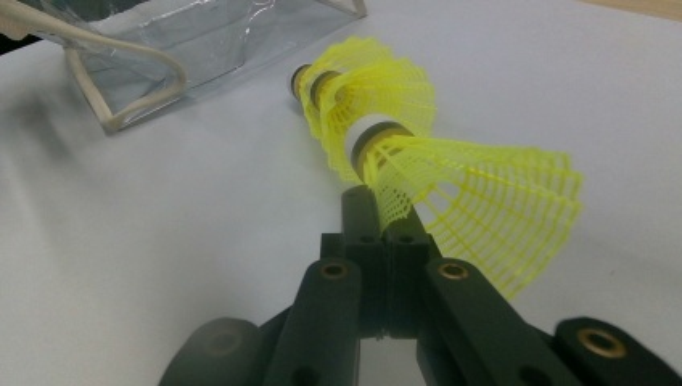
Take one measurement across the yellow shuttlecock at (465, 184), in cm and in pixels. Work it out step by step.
Physical span ≈ 17.5 cm
Opposite edges: (293, 84), (562, 241)
Span in pixels = sqrt((562 - 293)^2 + (241 - 84)^2) = 311 px
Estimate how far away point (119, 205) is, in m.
0.21
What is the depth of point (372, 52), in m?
0.19
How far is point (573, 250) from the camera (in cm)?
14.8
